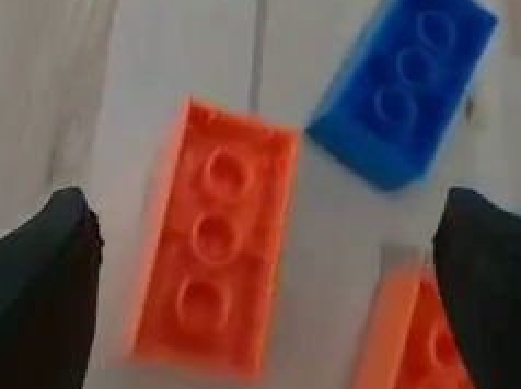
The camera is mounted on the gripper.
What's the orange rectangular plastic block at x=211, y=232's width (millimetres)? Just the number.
32
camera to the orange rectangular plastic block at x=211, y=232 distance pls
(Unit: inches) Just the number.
7
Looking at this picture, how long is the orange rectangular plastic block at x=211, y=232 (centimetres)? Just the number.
6
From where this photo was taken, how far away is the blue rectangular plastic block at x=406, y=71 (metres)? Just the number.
0.21
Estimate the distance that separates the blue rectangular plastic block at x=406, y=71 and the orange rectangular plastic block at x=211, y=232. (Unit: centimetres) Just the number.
8
